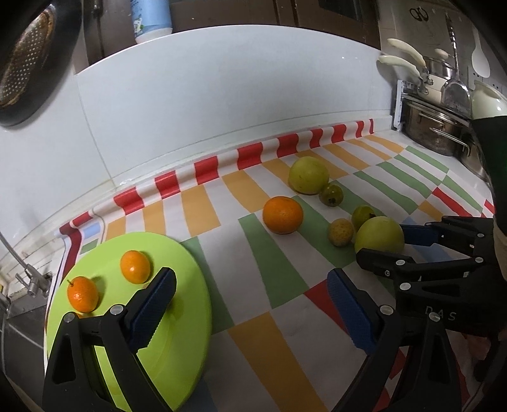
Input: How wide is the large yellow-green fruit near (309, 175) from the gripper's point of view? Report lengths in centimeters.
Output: 4.7 centimeters
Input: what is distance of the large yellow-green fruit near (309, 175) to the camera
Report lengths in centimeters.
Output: 22.3 centimeters
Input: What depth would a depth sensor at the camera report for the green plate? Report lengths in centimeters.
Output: 10.6 centimeters
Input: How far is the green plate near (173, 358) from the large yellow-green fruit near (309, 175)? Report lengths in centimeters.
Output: 23.0 centimeters
